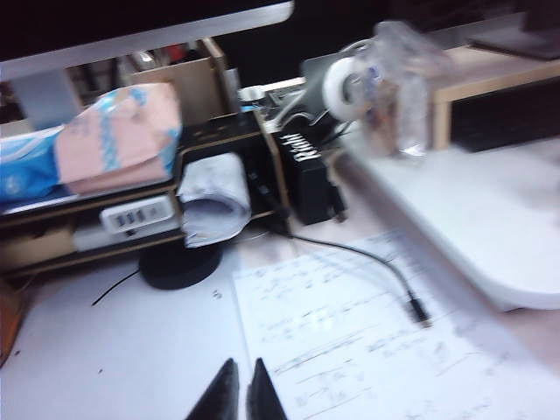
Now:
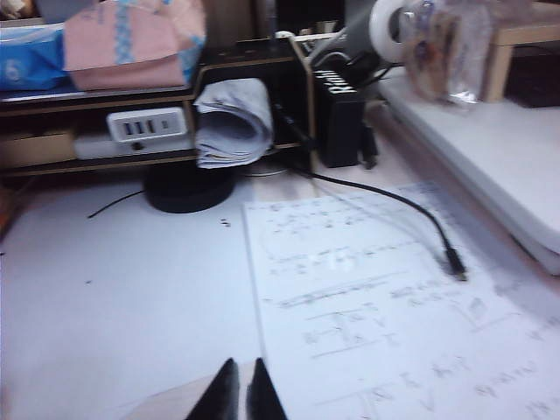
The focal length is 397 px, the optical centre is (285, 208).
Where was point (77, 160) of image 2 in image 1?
[76, 253]
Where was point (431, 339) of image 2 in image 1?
[403, 387]
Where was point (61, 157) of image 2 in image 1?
[62, 252]
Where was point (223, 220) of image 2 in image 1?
[215, 292]
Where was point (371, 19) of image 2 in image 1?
[324, 87]
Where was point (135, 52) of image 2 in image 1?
[120, 158]
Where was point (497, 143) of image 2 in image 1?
[444, 194]
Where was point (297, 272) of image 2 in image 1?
[284, 337]
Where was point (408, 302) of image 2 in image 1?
[382, 354]
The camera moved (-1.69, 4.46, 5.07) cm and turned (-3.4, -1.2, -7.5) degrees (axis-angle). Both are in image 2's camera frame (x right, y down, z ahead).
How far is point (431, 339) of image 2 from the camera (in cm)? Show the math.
In image 1: (403, 387)
Lens distortion: small
Without the rotation = (403, 387) rotated by (3.4, 1.2, 7.5) degrees = (386, 374)
Disparity in x = 386 - 431 = -45 px
Pixels from centre = 386 - 285 = 101 px
Depth = (focal length * move right - pixels from centre * move ahead) / disparity = (397 * (-1.69) - 101 * 5.07) / (-45) = (-670.93 - 512.07) / (-45) = -1183 / (-45) = 26.3 cm
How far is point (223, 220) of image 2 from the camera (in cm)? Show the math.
In image 1: (215, 292)
Lens distortion: small
Without the rotation = (215, 292) rotated by (3.4, 1.2, 7.5) degrees = (215, 258)
Disparity in y = 258 - 220 = 38 px
Pixels from centre = 258 - 208 = 50 px
Depth = (focal length * move down - pixels from centre * move ahead) / disparity = (397 * 4.46 - 50 * 5.07) / 38 = (1770.62 - 253.5) / 38 = 1517.12 / 38 = 39.9 cm
